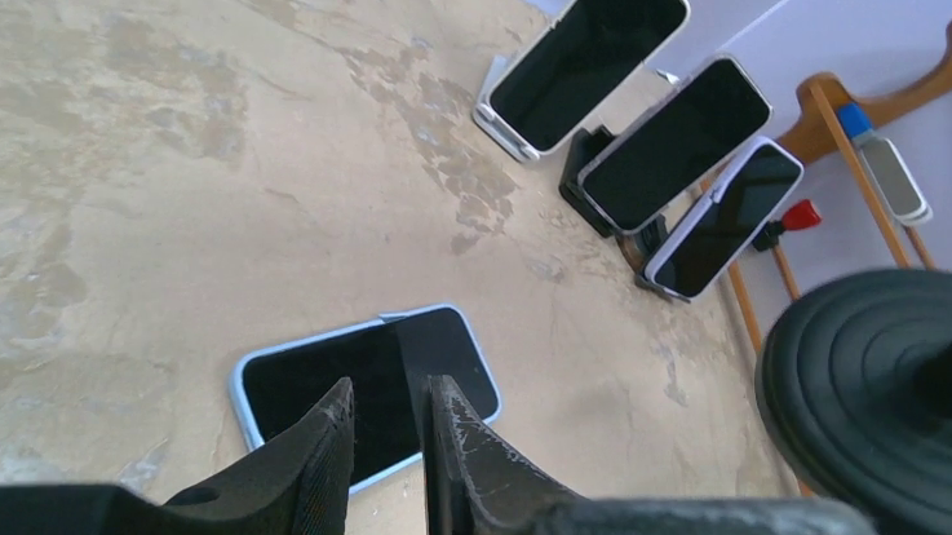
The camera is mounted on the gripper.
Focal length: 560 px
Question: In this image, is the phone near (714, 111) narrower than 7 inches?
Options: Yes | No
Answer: Yes

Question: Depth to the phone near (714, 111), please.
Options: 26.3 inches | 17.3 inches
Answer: 17.3 inches

